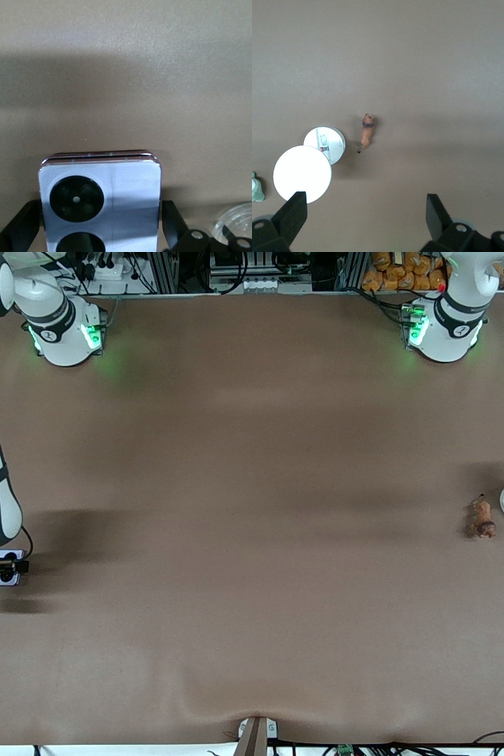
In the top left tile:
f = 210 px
From this vantage point, how far off is the phone near (x=118, y=188), in inches? ~5.0 inches
How far does the camera sit from point (x=163, y=195), in inches? ~5.8 inches
How far into the scene is point (x=108, y=78), counting from the camera, in inches? ~4.9 inches
In the actual world, the phone near (x=118, y=188) is how far from point (x=106, y=232), in inches? ~1.3 inches
Figure out the depth difference between point (x=164, y=146) and the closer point (x=132, y=20)
[inches] ~0.8 inches
What distance separates point (x=68, y=126) from the camera, in inches? ~5.0 inches
Quick one: depth of point (x=183, y=138), in inches? ~5.5 inches
If I'm looking through this camera, how far away is point (x=106, y=232), in inches? ~5.3 inches
